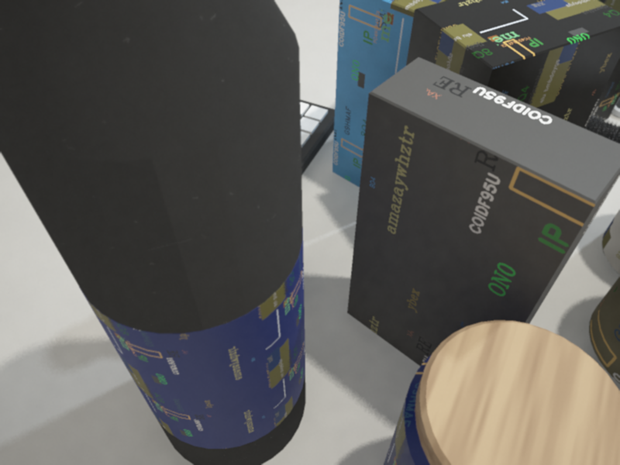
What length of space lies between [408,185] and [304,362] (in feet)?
0.349

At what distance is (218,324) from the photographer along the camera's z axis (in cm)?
17.9

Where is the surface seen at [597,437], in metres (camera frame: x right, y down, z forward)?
(0.100, 0.071, 0.184)

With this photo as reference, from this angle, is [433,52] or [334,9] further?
[334,9]

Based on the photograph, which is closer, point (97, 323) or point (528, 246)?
point (528, 246)

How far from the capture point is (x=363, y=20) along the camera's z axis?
13.24 inches

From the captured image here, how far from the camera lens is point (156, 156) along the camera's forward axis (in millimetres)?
120

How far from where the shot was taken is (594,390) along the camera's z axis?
0.195 metres

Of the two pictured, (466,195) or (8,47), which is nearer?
(8,47)

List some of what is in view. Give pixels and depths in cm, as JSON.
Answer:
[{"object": "box", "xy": [466, 206], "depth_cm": 22.7}]

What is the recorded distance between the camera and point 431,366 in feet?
0.660

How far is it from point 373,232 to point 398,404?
11.2cm

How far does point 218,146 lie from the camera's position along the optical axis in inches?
4.96

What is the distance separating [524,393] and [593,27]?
204mm

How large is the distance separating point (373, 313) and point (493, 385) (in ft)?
0.474

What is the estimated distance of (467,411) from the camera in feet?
0.623

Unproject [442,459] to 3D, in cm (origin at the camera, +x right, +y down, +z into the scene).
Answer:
(4.5, 7.7, 18.0)

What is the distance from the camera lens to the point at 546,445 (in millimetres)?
182
